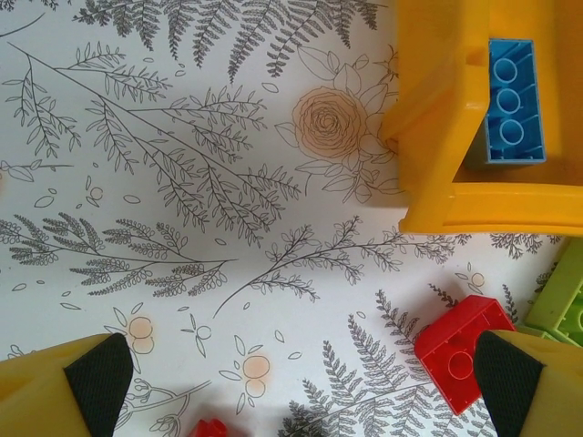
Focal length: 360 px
**Question:** Depth to the loose red brick located at (460, 350), please.
**Answer:** Approximately 6.5 inches.

**Question:** How far away does the blue brick located at (515, 100) sit from the point where this was shot?
**Answer:** Approximately 7.0 inches.

**Question:** From the camera, how far is the spot at (150, 246)?
**Answer:** Approximately 6.7 inches.

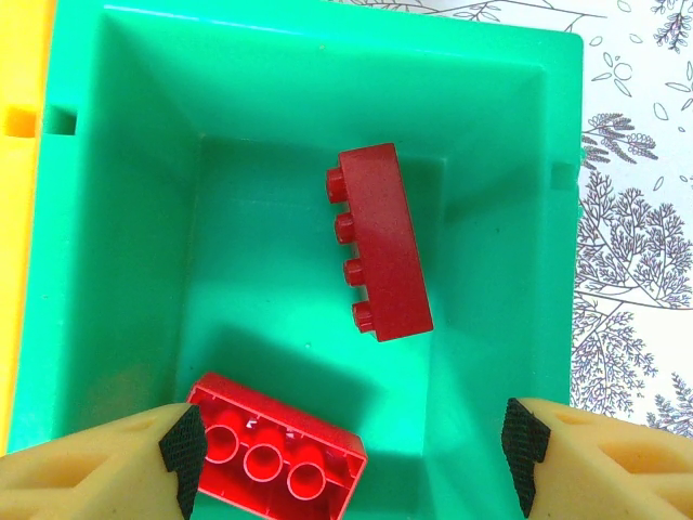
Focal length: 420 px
**Question:** Depth to the spot at (44, 484), please.
**Answer:** Approximately 2.6 inches.

**Question:** How far away does the green bin located at (129, 129) sit from the point where this was shot?
**Answer:** Approximately 4.2 inches.

**Question:** From the camera, how far is the spot at (25, 127)?
**Answer:** Approximately 3.6 inches.

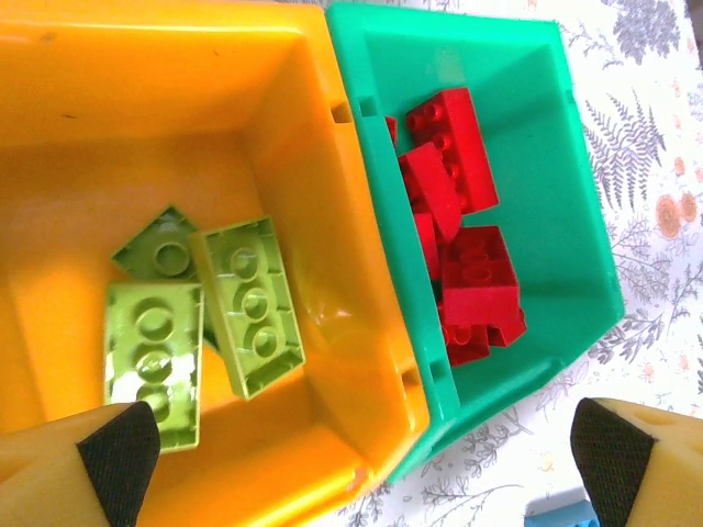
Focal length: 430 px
**Question:** Depth to the orange bin located at (320, 132), please.
**Answer:** Approximately 5.6 inches.

**Question:** How far away does the spot at (662, 268) sit from the point where this was shot?
**Answer:** Approximately 14.6 inches.

**Question:** From the camera, how far is the spot at (282, 504)?
**Answer:** Approximately 5.9 inches.

